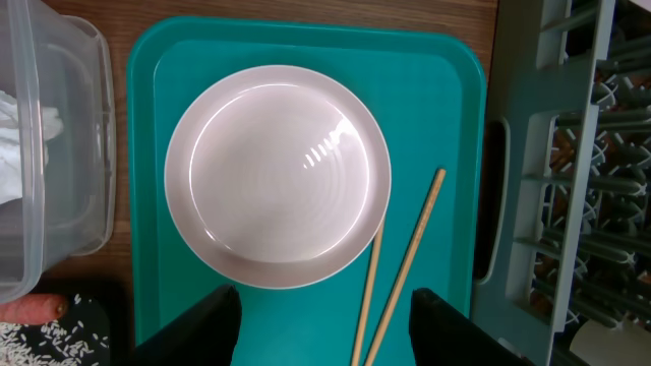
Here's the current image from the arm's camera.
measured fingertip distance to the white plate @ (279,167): 20.2 centimeters.
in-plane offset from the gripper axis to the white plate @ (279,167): 4.0 centimeters left, then 4.2 centimeters down.
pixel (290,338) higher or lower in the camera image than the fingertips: Lower.
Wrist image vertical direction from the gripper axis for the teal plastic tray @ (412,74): Up.
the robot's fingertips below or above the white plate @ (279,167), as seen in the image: Below.
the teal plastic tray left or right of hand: Right.
